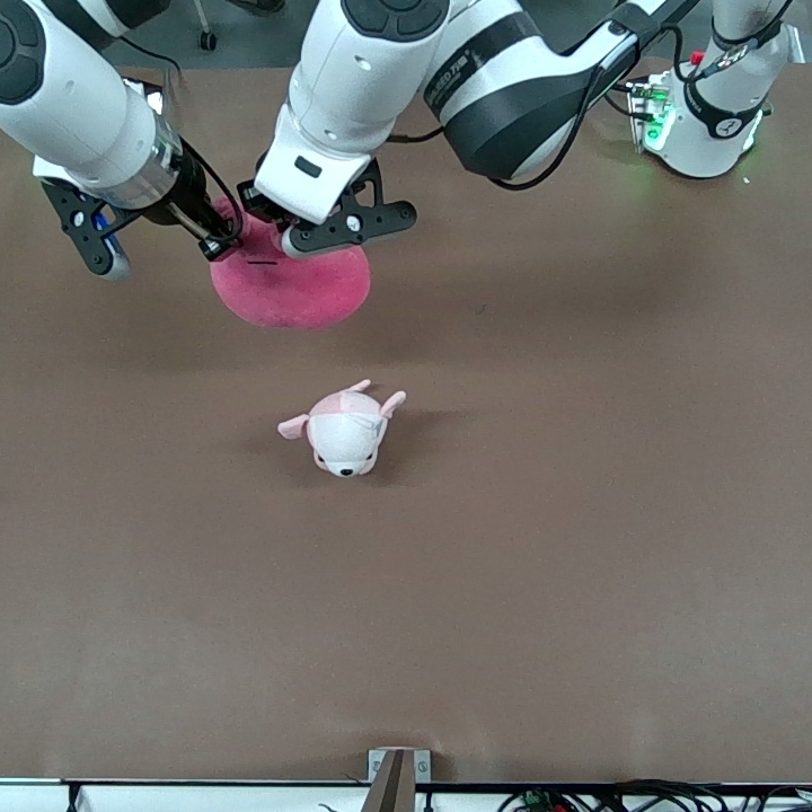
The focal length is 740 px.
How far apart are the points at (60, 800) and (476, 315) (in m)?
0.897
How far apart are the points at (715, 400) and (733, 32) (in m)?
0.521
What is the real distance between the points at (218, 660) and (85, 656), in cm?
18.4
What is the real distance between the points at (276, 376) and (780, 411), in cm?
77.5
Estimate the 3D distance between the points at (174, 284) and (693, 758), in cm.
102.8
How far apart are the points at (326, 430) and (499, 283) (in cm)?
42.7
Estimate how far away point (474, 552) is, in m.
1.061
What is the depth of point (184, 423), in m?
1.141
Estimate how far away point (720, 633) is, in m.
1.014
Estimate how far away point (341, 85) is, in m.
0.502
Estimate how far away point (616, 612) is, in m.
1.026
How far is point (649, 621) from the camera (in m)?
1.023
